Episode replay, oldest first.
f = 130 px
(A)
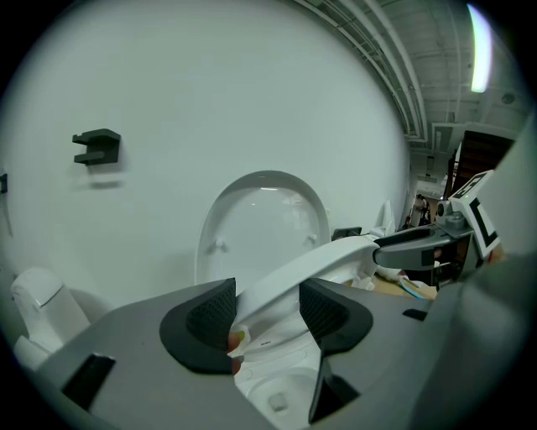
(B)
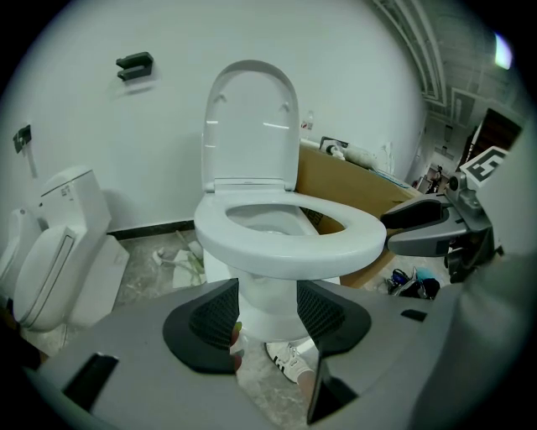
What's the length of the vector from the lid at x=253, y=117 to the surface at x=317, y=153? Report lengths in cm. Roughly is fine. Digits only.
29
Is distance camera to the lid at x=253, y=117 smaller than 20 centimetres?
no
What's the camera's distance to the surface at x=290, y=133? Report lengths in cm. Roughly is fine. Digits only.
47
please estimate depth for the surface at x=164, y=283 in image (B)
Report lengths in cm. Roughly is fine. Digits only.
52
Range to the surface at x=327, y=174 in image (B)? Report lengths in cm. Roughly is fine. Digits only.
42
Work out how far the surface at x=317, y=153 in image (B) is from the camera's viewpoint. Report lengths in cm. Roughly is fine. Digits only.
45
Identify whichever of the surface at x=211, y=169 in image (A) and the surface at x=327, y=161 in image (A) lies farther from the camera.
surface at x=327, y=161 in image (A)
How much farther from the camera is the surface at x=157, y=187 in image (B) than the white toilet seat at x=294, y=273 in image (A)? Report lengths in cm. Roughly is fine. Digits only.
52
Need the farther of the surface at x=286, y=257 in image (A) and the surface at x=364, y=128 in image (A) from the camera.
surface at x=364, y=128 in image (A)
